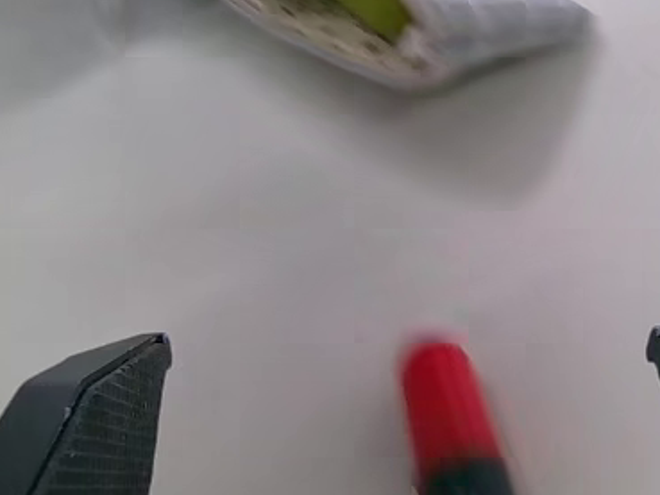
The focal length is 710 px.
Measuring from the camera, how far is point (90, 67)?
27.7 centimetres

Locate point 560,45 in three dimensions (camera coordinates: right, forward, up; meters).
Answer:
(0.085, 0.264, 0.074)

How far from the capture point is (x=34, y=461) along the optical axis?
2.47 inches

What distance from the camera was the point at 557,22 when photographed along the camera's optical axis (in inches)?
9.89

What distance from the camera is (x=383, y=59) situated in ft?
0.64

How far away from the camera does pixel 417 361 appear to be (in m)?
0.14

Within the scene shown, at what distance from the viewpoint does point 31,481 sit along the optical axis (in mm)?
61

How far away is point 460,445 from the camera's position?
5.01 inches

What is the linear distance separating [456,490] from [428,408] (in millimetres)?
17

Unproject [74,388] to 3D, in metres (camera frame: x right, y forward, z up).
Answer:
(-0.027, 0.073, -0.015)

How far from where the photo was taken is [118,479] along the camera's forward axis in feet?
0.26

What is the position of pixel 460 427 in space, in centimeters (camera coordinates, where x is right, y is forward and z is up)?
(2.5, 13.0, -3.4)

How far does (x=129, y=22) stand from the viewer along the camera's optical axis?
0.970ft
